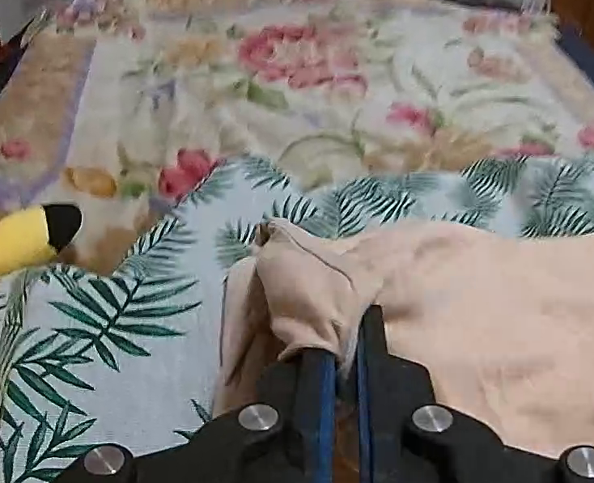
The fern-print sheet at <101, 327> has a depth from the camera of 0.213 m.
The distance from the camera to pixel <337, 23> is 1.088 m.
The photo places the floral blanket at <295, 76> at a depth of 0.891 m.
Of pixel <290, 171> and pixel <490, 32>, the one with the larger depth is pixel <490, 32>.
